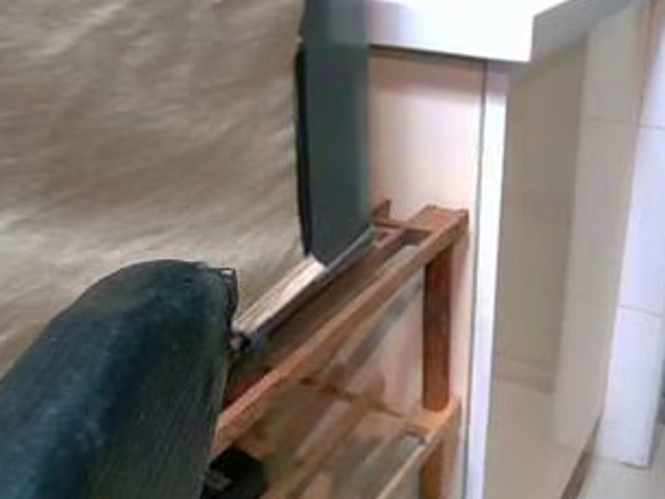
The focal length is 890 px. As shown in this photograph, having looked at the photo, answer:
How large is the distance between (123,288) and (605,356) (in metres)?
1.072

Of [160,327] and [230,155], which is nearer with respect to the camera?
[160,327]

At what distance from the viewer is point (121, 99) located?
356mm

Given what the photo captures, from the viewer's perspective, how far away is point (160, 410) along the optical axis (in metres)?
0.079

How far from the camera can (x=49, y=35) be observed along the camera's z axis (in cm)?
32.0

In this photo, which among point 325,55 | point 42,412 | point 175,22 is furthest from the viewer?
point 325,55

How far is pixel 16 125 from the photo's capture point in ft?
1.048

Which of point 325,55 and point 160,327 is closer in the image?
point 160,327

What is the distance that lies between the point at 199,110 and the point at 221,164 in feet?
0.107

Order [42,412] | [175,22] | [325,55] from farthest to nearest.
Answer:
1. [325,55]
2. [175,22]
3. [42,412]

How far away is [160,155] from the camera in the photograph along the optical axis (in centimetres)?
38.3

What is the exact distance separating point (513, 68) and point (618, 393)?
64.3 cm

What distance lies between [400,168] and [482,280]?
11.4 cm

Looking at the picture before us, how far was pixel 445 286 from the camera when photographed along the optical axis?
71.4cm

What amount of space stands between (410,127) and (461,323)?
0.172 meters

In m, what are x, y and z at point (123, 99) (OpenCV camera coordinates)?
(-0.080, -0.059, 0.357)

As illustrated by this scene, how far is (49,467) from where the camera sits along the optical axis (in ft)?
0.214

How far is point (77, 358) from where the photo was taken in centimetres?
7.5

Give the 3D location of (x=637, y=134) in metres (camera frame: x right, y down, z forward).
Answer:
(0.362, -0.137, 1.001)

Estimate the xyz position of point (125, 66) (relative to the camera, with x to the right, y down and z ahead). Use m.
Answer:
(-0.078, -0.071, 0.352)

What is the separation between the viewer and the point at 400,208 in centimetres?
71.2

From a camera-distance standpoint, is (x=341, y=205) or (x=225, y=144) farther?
(x=341, y=205)
